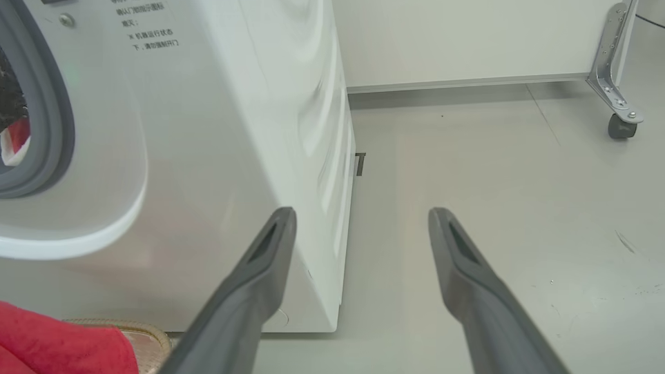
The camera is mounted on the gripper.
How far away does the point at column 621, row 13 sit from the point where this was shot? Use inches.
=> around 27.7 in
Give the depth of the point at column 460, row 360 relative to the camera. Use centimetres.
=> around 44.2 cm
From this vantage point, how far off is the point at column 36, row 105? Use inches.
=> around 10.5 in
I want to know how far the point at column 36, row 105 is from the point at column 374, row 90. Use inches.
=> around 28.8 in
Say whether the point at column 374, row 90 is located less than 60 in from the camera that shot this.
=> yes
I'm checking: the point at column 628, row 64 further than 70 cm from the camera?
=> yes
